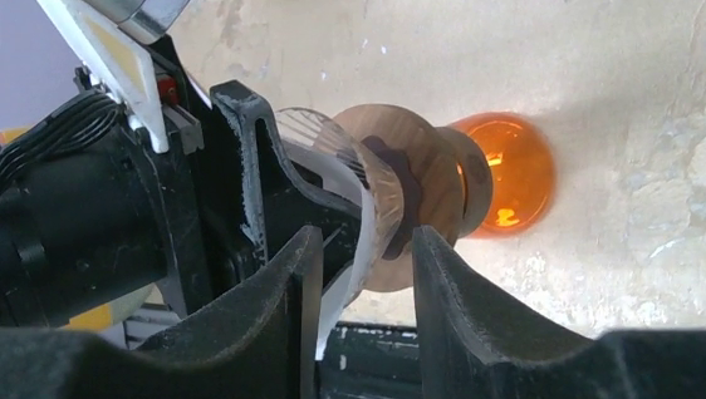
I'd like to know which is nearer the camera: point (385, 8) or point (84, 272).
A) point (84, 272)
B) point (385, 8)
A
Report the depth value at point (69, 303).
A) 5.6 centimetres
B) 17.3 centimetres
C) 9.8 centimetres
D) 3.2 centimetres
B
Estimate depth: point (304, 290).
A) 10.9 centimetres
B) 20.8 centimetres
A
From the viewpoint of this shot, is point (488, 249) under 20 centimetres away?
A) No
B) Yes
A
